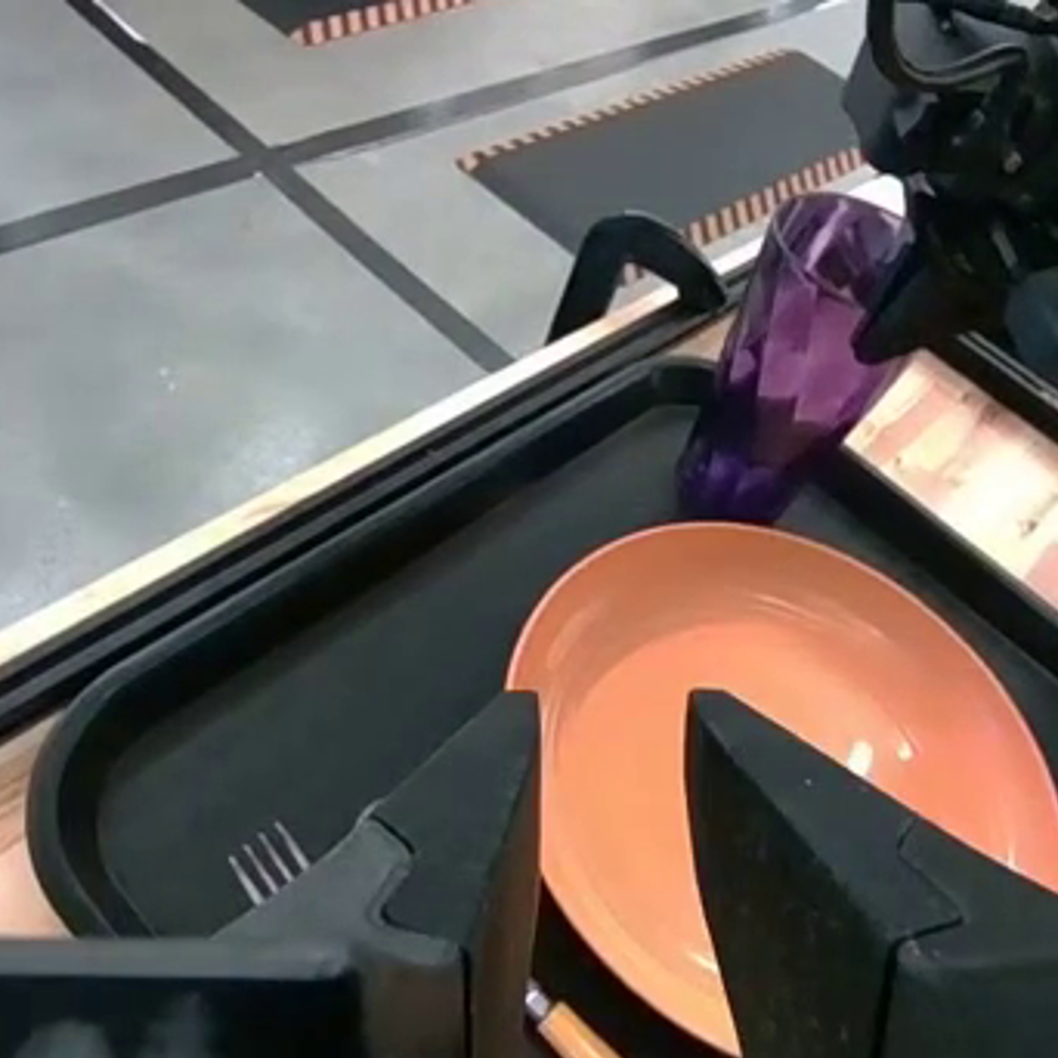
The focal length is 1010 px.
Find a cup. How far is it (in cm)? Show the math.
Position in the image: (802, 351)
Edge pixels: (725, 339), (878, 398)
Size in pixels = √((878 - 725)² + (398 - 339)²) = 164 px
Physical size ≈ 7.8 cm
Distance from the camera = focal length · physical size / size in pixels = 1010 · 7.8 / 164 = 48.0 cm
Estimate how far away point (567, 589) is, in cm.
44.8
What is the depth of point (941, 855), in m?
0.07
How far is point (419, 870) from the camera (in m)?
0.07
